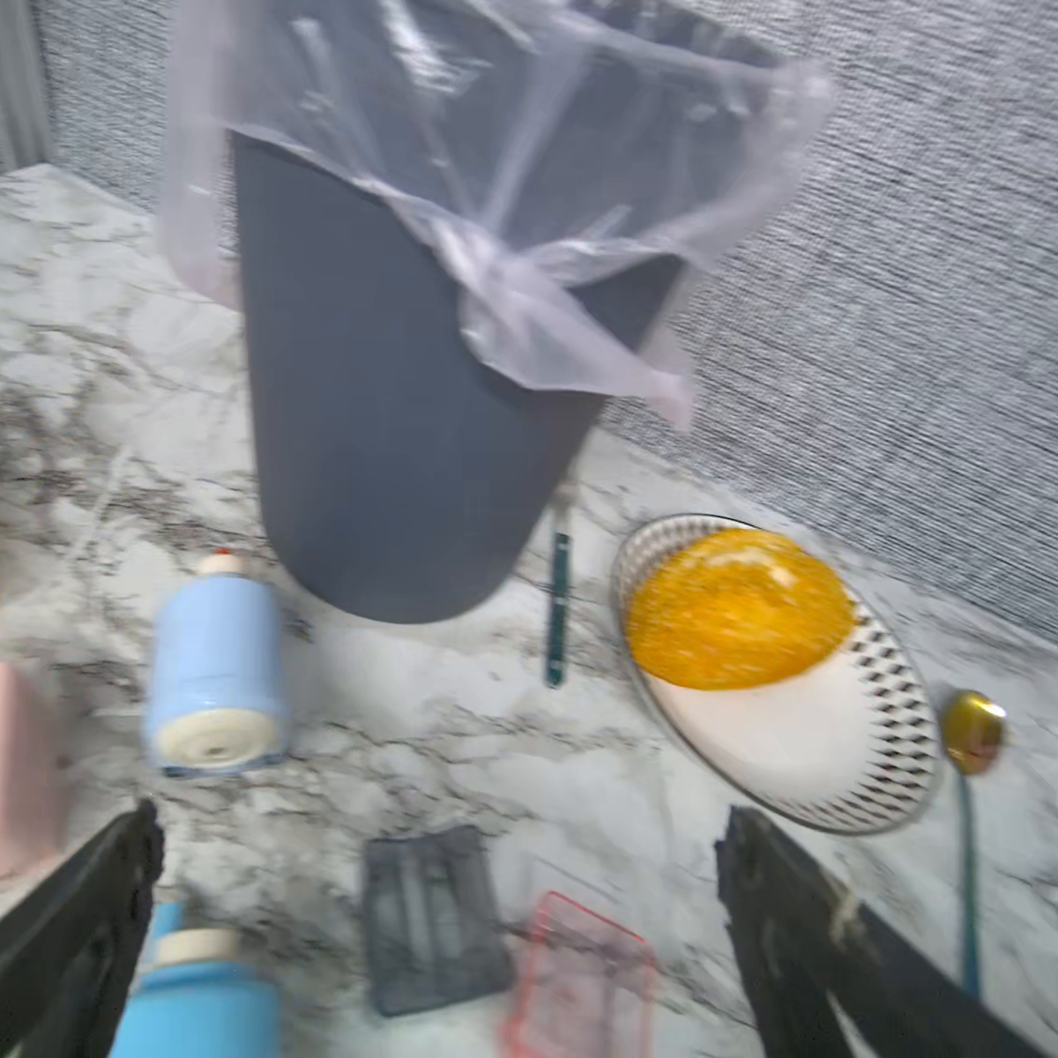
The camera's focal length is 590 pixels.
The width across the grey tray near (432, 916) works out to 6.5 cm.
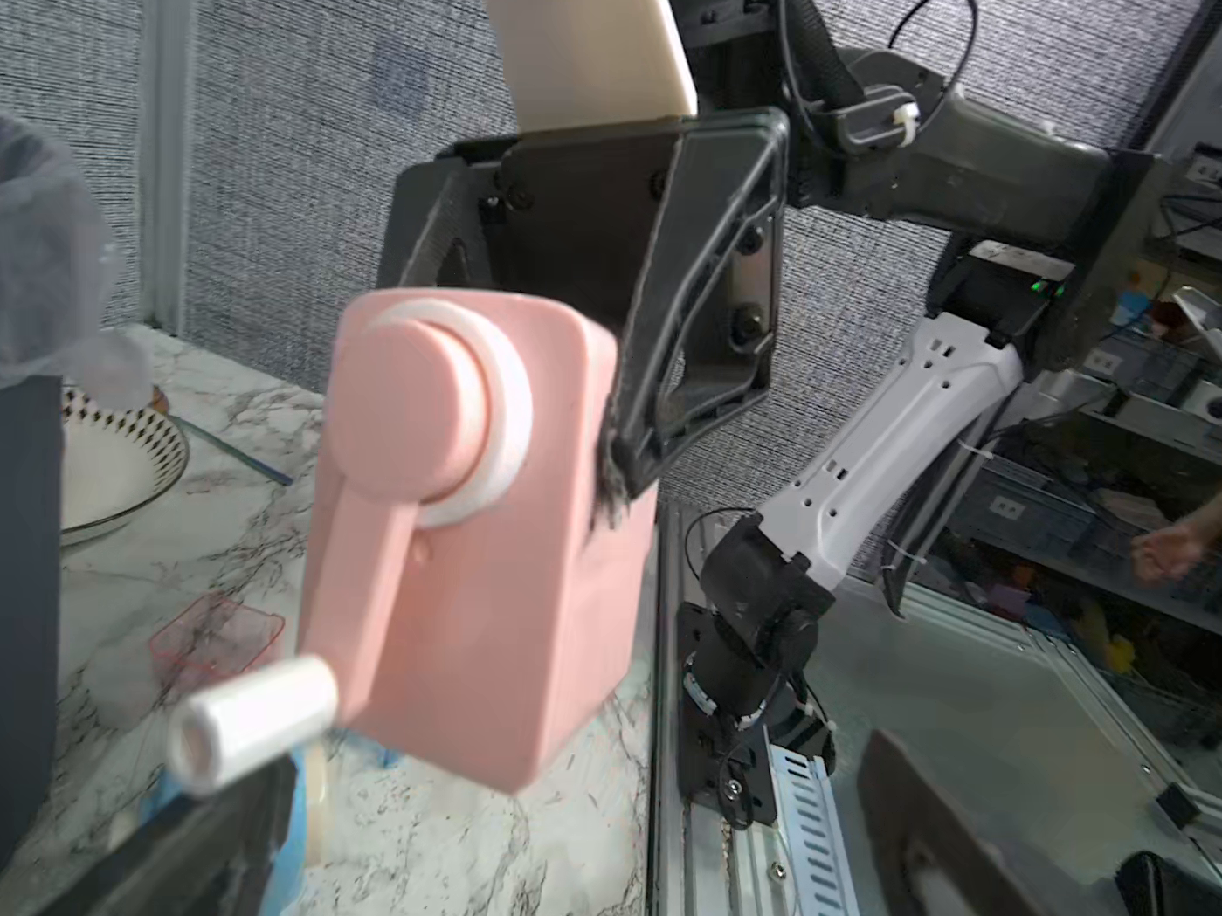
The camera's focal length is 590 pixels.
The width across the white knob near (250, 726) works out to 1.2 cm.
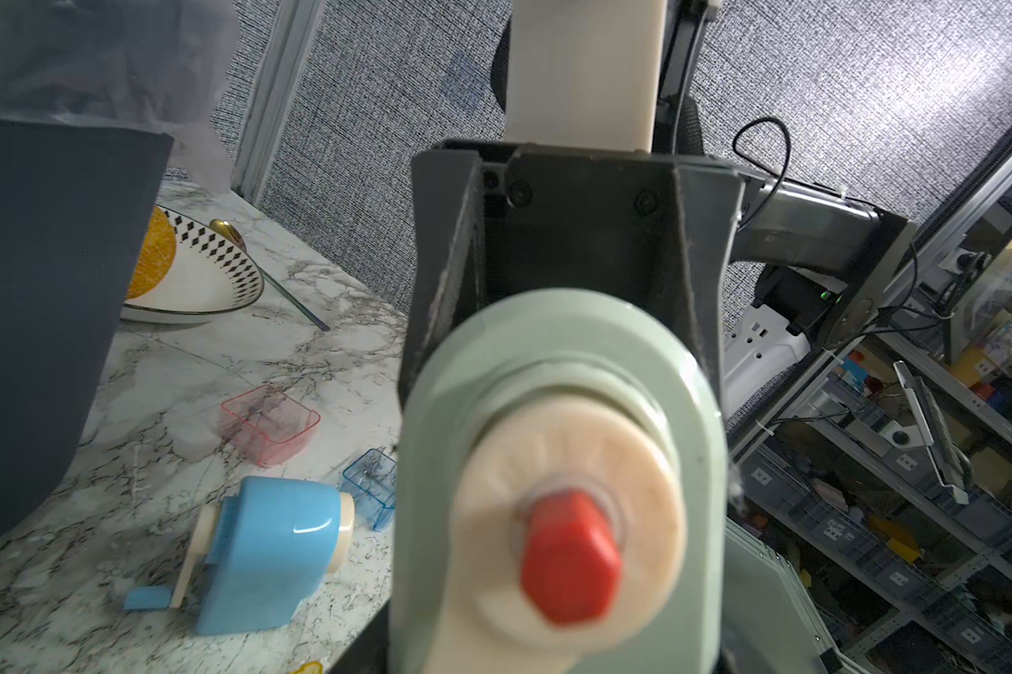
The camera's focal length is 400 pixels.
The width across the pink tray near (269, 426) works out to 7.4 cm.
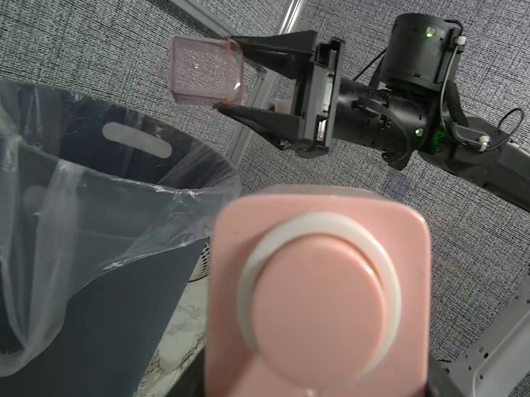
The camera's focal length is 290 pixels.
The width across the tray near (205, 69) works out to 5.6 cm.
